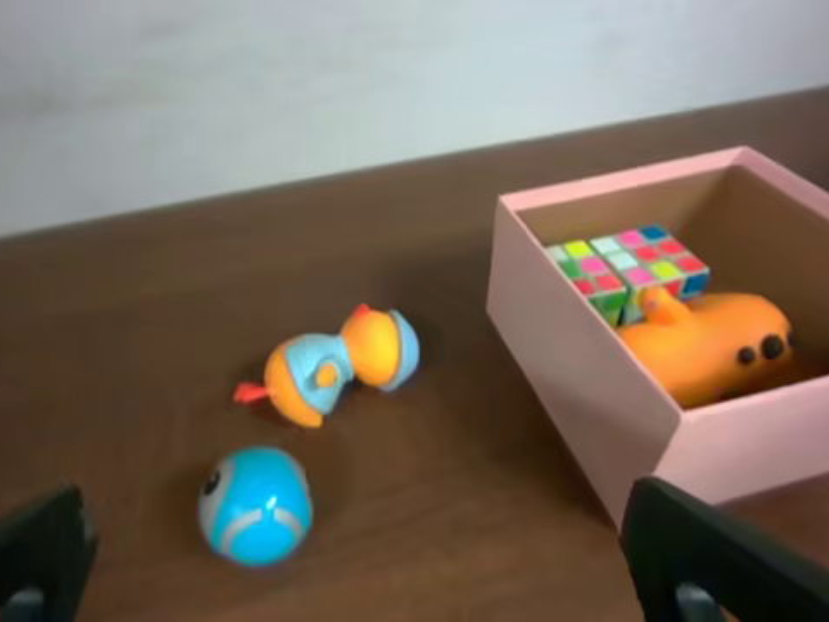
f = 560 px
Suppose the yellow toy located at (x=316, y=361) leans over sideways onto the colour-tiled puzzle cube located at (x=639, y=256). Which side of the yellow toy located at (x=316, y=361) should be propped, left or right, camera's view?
Right.

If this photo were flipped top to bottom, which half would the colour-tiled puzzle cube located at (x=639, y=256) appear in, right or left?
Right.

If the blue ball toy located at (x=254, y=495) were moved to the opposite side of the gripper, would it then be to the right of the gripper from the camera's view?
Yes.

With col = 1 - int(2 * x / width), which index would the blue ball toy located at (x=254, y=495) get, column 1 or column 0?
Column 1.

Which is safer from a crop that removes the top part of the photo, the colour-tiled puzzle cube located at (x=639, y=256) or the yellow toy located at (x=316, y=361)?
The yellow toy.

